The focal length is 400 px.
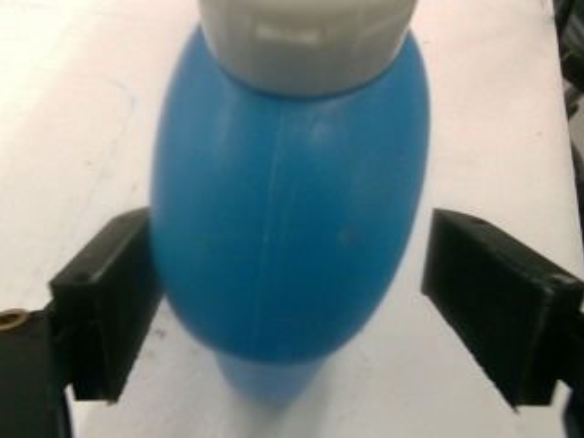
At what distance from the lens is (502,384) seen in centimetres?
7.7

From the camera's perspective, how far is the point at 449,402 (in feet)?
0.669

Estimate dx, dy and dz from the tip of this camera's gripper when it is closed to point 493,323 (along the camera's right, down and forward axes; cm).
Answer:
(3.9, 1.2, -3.6)

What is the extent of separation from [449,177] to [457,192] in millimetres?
11

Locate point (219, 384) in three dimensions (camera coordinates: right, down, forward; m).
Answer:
(-0.037, 0.085, 0.201)

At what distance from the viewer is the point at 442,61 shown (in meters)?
0.313

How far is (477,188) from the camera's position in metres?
0.263

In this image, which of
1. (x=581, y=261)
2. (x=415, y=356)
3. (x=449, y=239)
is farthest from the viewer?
(x=581, y=261)

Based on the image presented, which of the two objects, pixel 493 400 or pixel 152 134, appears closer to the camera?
pixel 493 400

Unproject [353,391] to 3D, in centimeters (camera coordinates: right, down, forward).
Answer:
(3.0, 8.7, 20.3)

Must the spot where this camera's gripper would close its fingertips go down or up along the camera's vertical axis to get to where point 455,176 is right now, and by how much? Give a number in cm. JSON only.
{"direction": "up", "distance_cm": 3.5}

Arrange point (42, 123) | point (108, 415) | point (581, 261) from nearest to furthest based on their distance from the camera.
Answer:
point (108, 415) < point (581, 261) < point (42, 123)

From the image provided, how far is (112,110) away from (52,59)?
0.266ft

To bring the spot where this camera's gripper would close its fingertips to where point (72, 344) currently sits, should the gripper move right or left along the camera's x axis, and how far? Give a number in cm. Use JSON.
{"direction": "left", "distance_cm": 3.7}

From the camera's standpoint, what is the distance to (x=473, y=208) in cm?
25.6

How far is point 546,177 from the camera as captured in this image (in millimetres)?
269

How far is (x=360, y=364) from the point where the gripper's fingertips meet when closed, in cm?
12.3

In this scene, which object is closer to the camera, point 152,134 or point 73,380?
point 73,380

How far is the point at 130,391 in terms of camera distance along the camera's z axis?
0.642 ft

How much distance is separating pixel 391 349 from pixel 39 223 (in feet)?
0.729

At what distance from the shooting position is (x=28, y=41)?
30.8cm

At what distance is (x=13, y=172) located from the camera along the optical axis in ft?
0.824

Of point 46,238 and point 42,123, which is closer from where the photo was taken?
point 46,238

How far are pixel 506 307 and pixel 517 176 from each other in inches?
8.87

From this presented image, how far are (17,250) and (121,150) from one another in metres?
0.091

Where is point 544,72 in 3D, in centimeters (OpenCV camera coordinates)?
(18.8, -11.0, 31.3)

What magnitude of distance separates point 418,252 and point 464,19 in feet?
0.714
